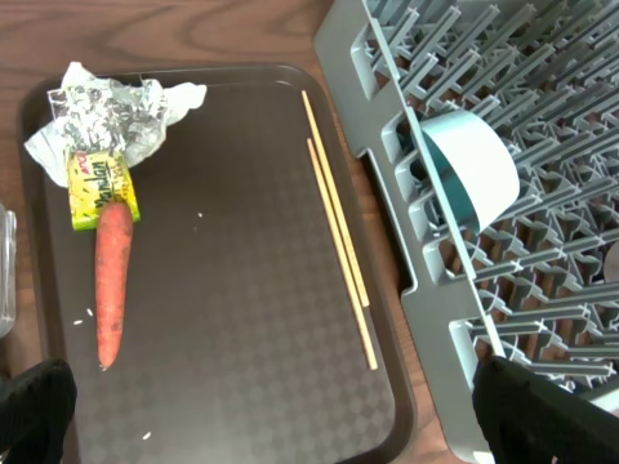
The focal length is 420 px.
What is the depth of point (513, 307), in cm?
44.4
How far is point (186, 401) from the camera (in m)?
0.35
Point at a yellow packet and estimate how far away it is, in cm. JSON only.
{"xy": [98, 169], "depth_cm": 36.6}
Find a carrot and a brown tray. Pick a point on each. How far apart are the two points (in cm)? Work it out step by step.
Carrot: at (115, 227), depth: about 34.7 cm
Brown tray: at (239, 384), depth: about 36.2 cm
Offset in the image plane: about 17.0 cm
Depth offset = 36.2 - 34.7 = 1.5 cm
Distance = sqrt(offset in the image plane^2 + depth offset^2) = sqrt(17.0^2 + 1.5^2) = 17.1 cm
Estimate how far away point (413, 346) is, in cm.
41.6
